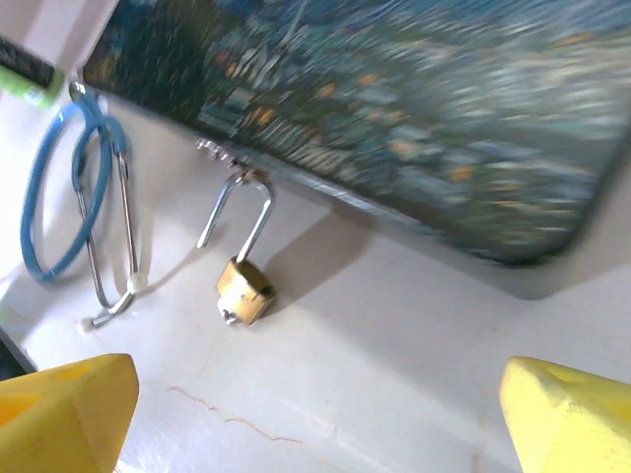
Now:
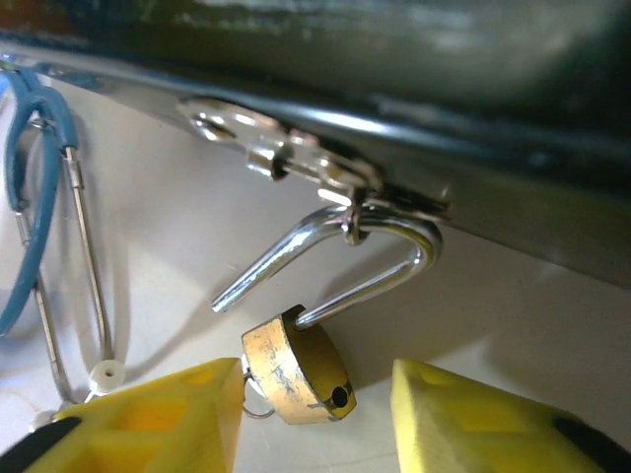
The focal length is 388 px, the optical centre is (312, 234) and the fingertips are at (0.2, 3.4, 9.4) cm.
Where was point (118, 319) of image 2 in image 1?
[143, 258]
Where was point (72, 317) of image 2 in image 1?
[109, 261]
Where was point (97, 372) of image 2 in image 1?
[133, 278]
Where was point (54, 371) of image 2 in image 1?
[97, 290]
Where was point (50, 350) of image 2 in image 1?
[95, 278]
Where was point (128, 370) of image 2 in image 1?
[148, 286]
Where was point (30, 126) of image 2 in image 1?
[91, 139]
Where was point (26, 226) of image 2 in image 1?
[83, 202]
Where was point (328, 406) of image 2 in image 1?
[261, 293]
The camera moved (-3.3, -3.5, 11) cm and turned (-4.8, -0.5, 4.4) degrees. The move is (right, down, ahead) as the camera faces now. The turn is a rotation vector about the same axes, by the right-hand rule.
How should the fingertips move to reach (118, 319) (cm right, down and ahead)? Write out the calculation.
In image 1: (143, 258)
Lens distortion: small
Corrected for the turn = (143, 258) rotated by (4.8, 0.5, -4.4) degrees = (149, 238)
Shift in y = 238 − 319 = -81 px
Pixels from centre = 238 − 234 = 4 px
Depth = (focal length × move down − pixels from centre × move ahead) ÷ shift = (388 × (-3.5) − 4 × 11) ÷ (-81) = (-1358 − 44) ÷ (-81) = -1402 ÷ (-81) = 17.3 cm
Right of the camera = (x − centre x) × depth ÷ focal length = (118 − 312) × 17.3 ÷ 388 = -8.7 cm
Down from the camera = (y − centre y) × depth ÷ focal length = (319 − 234) × 17.3 ÷ 388 = 3.8 cm
From the fingertips = (right, down, depth) − fingertips = (-8.7, 3.8, 17.3) − (0.2, 3.4, 9.4) = (-8.9, 0.4, 7.9) cm
Is that point where the fingertips would close? no
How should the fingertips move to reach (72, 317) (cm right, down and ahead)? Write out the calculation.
In image 1: (109, 261)
Lens distortion: small
Corrected for the turn = (109, 261) rotated by (4.8, 0.5, -4.4) degrees = (115, 244)
Shift in y = 244 − 317 = -73 px
Pixels from centre = 244 − 234 = 10 px
Depth = (focal length × move down − pixels from centre × move ahead) ÷ shift = (388 × (-3.5) − 10 × 11) ÷ (-73) = (-1358 − 110) ÷ (-73) = -1468 ÷ (-73) = 20.1 cm
Right of the camera ≈ -12.6 cm
Down from the camera ≈ 4.4 cm
From the fingertips = (right, down, depth) − fingertips = (-12.6, 4.4, 20.1) − (0.2, 3.4, 9.4) = (-12.8, 1.0, 10.7) cm
Is that point where the fingertips would close? no
